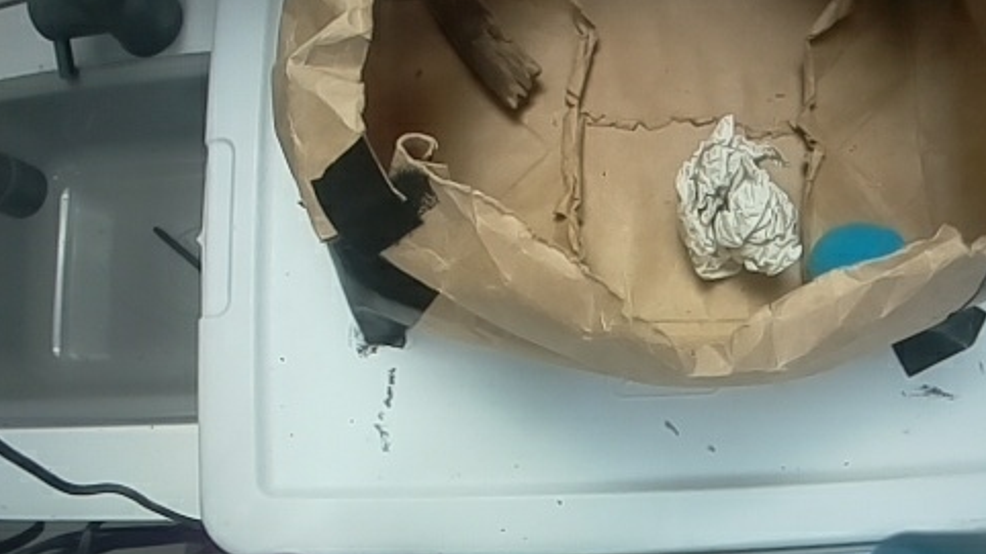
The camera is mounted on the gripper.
Teleop here, how wide is the wad so I can set the jaws? I need it in cm.
=> Roughly 4.2 cm
Please estimate the real-world length of the wad, taking its longest visible dimension. I need it in cm.
=> Roughly 6.0 cm
